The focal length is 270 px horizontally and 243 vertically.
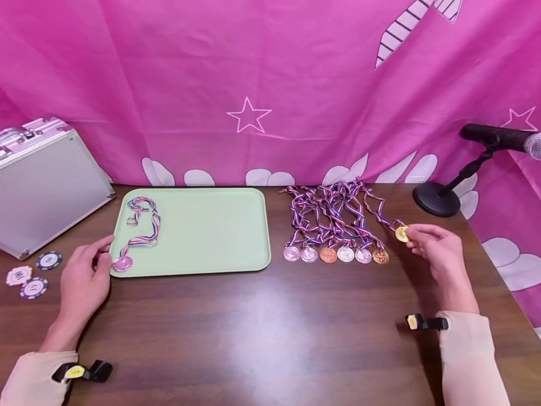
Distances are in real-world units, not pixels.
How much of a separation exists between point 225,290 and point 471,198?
2.037 ft

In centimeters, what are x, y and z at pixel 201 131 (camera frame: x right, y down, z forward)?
(-12.5, -14.3, 49.8)

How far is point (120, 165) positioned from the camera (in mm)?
574

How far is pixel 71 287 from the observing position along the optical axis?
425 mm

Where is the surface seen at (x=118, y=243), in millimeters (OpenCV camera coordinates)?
(-295, 87, 531)

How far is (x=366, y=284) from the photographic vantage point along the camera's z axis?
55.0 cm

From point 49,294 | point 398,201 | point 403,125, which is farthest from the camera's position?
point 398,201

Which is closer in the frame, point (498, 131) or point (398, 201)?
point (498, 131)

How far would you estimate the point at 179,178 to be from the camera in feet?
2.020

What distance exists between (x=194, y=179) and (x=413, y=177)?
1.849 feet

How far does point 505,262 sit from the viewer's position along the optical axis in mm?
588

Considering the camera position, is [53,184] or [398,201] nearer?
[53,184]

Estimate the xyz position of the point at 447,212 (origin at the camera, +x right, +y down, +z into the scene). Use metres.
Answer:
(0.440, 0.026, 0.683)

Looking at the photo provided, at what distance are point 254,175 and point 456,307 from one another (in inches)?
18.19

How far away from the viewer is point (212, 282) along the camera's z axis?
1.695 ft

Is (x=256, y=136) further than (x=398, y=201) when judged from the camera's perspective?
No

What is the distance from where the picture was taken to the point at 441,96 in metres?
0.517

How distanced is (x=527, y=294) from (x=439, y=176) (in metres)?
0.339

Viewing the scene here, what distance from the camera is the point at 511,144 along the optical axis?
500 millimetres

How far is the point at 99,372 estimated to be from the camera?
0.392 m

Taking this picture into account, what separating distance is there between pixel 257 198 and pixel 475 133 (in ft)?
1.601

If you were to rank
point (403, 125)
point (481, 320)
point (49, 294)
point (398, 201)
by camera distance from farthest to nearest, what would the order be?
point (398, 201) > point (403, 125) > point (49, 294) > point (481, 320)

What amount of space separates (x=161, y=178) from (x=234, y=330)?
0.376 m
